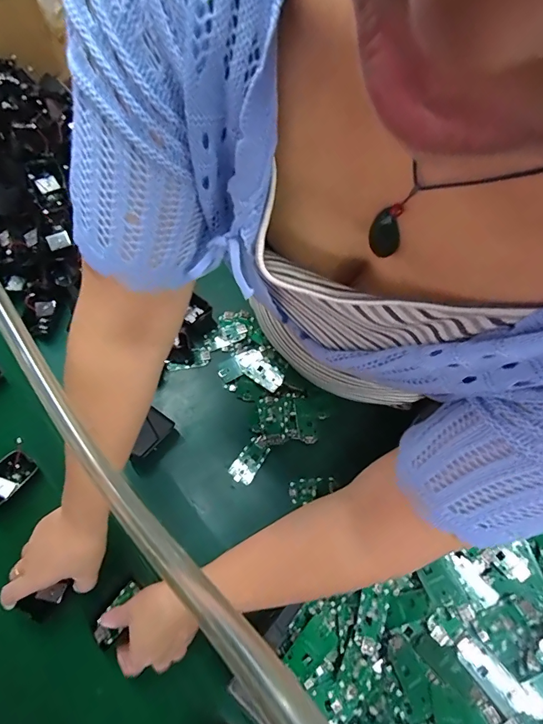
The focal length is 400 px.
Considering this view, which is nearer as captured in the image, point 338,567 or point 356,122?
point 356,122

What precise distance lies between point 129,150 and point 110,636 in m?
0.462

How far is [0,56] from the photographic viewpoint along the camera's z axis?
0.732 metres

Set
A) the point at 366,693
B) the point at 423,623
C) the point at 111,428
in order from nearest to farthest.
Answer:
the point at 111,428, the point at 366,693, the point at 423,623

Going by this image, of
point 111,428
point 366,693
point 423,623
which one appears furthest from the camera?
point 423,623

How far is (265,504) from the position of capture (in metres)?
0.500

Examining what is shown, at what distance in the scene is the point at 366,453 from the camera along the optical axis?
534 millimetres

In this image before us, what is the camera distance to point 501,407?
20.9 cm

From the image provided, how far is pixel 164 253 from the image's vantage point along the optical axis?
0.816 feet

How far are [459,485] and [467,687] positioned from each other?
0.309 m

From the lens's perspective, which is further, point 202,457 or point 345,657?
point 202,457

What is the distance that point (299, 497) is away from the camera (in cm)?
50.5

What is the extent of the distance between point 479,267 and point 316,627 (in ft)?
1.302

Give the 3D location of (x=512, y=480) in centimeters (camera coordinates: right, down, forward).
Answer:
(12.3, 6.1, 20.7)

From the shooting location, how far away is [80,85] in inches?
7.80

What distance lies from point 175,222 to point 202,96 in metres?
0.073

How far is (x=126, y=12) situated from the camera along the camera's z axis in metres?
0.167

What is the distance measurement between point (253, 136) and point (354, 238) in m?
0.080

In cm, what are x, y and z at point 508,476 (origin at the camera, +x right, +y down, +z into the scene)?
(12.1, 5.9, 20.8)

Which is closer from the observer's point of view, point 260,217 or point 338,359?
point 260,217

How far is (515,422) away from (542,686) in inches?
14.44

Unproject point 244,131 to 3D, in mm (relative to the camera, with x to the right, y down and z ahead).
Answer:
(-13, -105, 186)

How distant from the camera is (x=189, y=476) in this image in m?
0.510
